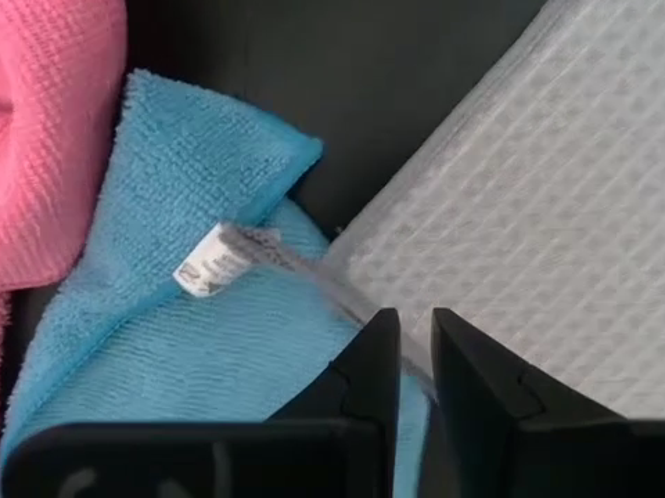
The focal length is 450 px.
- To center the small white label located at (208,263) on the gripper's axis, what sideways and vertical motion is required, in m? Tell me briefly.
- You'd go 0.054 m to the left and 0.013 m up.
